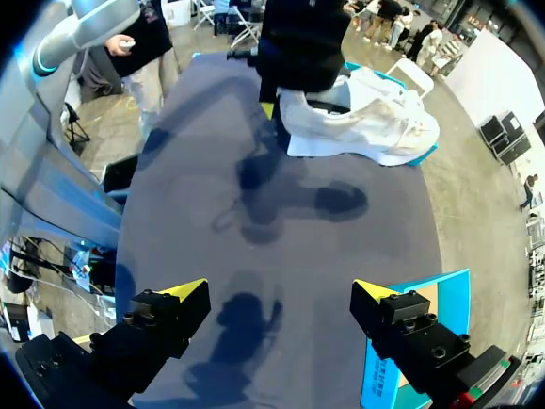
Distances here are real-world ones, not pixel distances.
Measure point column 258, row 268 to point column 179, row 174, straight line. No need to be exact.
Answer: 315 mm
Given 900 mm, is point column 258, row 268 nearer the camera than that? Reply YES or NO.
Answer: YES
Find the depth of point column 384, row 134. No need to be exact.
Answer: 231 mm
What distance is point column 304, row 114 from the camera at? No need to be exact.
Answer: 226 mm
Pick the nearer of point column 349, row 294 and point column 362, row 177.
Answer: point column 349, row 294
